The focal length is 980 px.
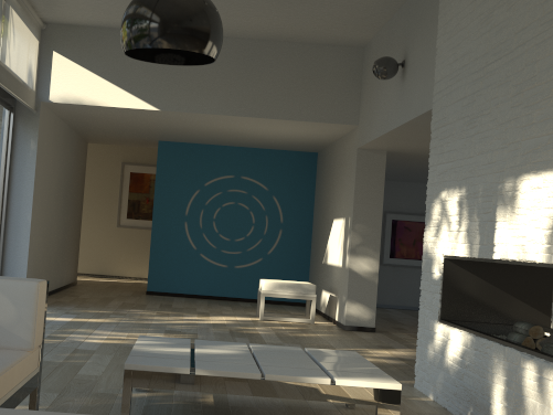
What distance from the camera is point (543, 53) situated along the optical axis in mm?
4567

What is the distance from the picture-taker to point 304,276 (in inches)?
550

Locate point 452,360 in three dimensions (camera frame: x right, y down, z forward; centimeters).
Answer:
(100, 87, 570)

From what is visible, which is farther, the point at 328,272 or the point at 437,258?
the point at 328,272

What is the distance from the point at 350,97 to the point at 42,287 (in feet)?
23.0

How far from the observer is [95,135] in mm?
13694

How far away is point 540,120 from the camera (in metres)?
4.53

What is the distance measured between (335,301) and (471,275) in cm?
535

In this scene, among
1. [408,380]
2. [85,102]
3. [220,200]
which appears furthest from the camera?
[220,200]

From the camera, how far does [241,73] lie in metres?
10.5

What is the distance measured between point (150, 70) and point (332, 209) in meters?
3.04

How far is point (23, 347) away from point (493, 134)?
8.86 ft

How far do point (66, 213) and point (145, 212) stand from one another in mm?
4483

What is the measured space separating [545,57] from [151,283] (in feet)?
32.4

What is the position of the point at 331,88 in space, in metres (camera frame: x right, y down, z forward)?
(0.59, -1.28, 10.60)

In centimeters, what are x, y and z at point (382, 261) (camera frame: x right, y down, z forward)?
(161, 82, 1516)

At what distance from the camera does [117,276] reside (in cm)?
1753

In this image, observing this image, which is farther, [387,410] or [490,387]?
[490,387]

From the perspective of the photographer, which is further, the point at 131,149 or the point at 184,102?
the point at 131,149

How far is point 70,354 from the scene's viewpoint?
6.70 m

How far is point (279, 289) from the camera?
1101 cm

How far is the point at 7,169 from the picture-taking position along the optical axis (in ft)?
33.4

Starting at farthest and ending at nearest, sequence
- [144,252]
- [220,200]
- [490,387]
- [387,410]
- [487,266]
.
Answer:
1. [144,252]
2. [220,200]
3. [487,266]
4. [490,387]
5. [387,410]
